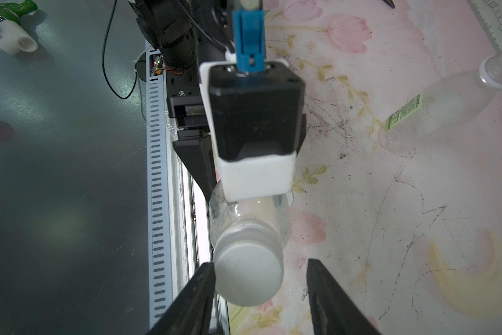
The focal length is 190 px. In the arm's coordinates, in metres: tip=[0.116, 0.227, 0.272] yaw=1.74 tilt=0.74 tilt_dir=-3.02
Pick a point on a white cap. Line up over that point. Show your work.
White cap: pixel (248, 279)
Where the gripper would land: (260, 270)
Gap right in the picture ≈ -0.006 m
Gap up in the picture ≈ -0.005 m
Picture right, in the arm's axes = (cos(yaw), sin(yaw)) = (cos(1.74), sin(1.74)) = (-0.168, 0.986)
Picture up, in the arm's axes = (-sin(yaw), cos(yaw)) = (-0.986, -0.168)
Move = gap right · picture right + gap up · picture up = -0.006 · (-0.168, 0.986) + (-0.005) · (-0.986, -0.168) = (0.006, -0.005) m
New position = tip + move = (0.116, 0.227) + (0.006, -0.005) = (0.122, 0.222) m
Length of the move = √(0.006² + (-0.005)²) = 0.008 m
Already lined up (within 0.02 m)? 0.008 < 0.02, so yes
